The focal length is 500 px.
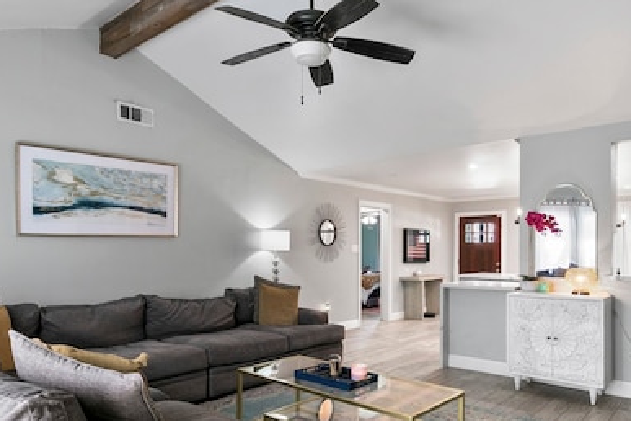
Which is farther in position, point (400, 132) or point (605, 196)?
point (400, 132)

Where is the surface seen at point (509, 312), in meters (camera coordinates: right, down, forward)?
(1.69, 0.90, 4.29)

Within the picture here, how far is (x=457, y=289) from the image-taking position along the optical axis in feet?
16.7

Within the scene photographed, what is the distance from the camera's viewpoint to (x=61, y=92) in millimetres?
4340

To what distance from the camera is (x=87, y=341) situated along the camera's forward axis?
3.86 m

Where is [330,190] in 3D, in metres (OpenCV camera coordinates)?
(0.20, -0.27, 7.08)

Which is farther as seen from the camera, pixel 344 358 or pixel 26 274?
pixel 344 358

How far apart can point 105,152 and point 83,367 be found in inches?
132

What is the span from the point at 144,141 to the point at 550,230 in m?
3.89

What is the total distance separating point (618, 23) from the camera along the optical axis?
10.6 ft

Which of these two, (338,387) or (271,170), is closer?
(338,387)

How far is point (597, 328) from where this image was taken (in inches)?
150

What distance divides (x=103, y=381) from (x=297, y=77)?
3.58 m

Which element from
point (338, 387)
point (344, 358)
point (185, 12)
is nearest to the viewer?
point (338, 387)

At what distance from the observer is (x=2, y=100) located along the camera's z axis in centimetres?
400

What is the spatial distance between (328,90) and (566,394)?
3382 mm

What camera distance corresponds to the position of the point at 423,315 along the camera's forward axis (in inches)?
328

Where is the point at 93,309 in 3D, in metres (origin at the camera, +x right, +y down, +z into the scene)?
(-1.85, 0.83, 4.04)

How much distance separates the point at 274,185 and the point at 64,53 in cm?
268

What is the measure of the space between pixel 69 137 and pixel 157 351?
206cm

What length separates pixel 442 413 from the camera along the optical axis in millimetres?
3494

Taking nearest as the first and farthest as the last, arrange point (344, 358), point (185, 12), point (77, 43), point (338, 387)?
point (338, 387) → point (185, 12) → point (77, 43) → point (344, 358)

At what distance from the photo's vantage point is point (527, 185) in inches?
184
